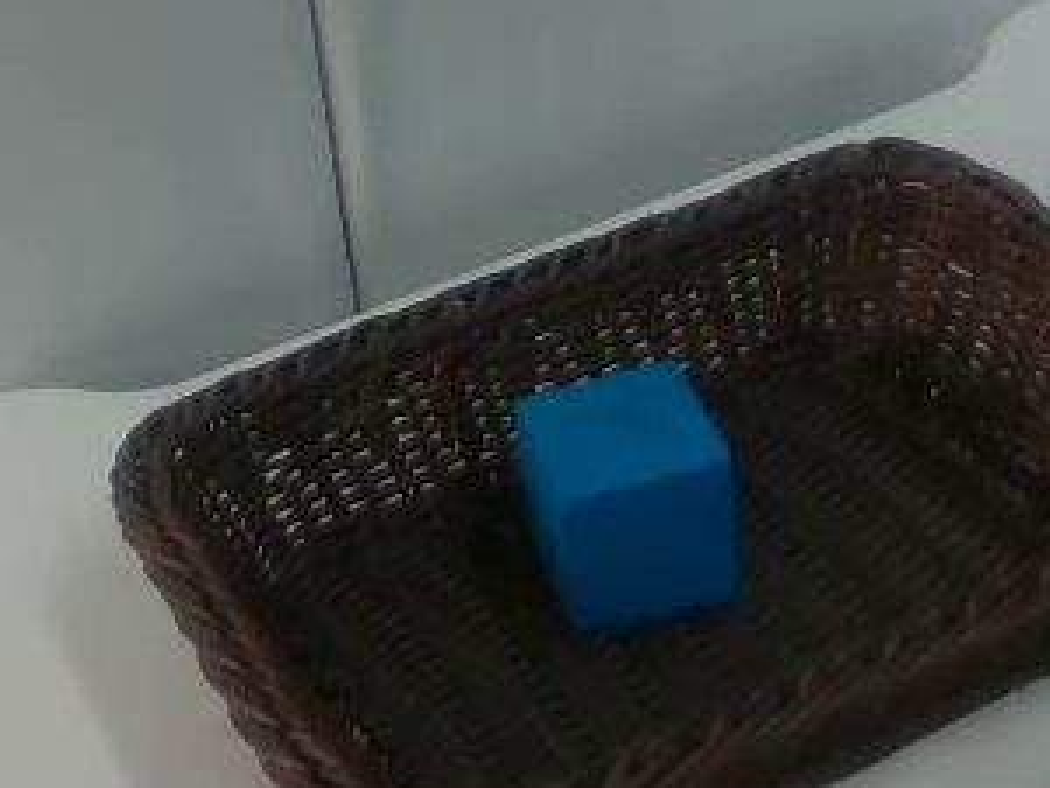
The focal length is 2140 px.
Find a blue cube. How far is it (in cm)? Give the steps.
Pixel: (628, 492)
Edges: (603, 371), (665, 619)
Span in the image = sqrt((665 - 603)**2 + (619 - 371)**2) = 256 px
True span ~ 7.1 cm
Depth = focal length * true span / span in the image = 2140 * 7.1 / 256 = 59.4 cm
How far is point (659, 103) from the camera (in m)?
0.80
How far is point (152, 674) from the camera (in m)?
0.63
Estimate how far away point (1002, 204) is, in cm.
65.6
